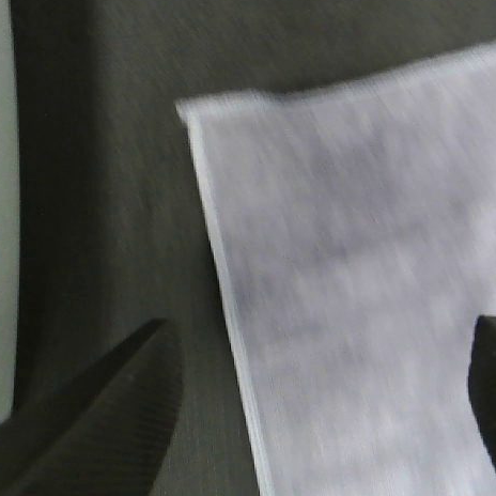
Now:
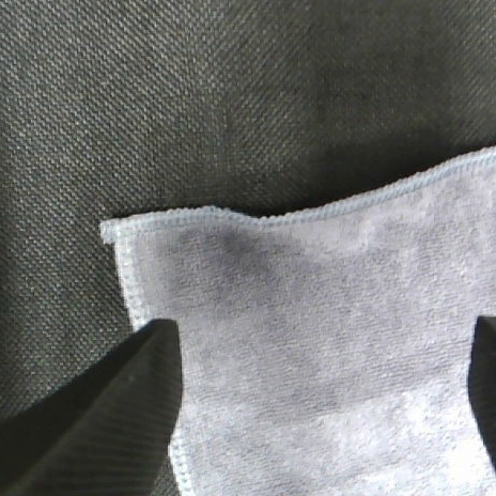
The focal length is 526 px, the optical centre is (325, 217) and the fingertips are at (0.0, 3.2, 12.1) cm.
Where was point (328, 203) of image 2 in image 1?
[336, 89]
